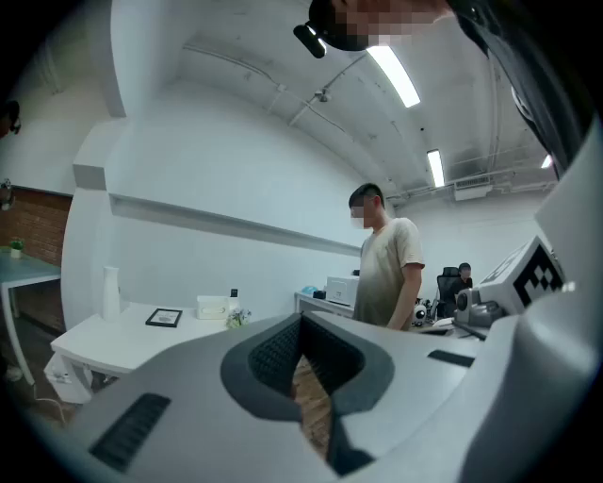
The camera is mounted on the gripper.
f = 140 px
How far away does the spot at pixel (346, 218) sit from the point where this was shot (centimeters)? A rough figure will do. Approx. 230 cm
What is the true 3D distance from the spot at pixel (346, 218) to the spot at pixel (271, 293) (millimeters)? Approx. 1654 mm
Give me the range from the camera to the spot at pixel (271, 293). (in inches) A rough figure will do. Approx. 60 in
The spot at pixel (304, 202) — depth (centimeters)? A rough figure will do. Approx. 177 cm
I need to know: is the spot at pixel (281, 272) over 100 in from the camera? No
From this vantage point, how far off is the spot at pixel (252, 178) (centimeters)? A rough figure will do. Approx. 136 cm
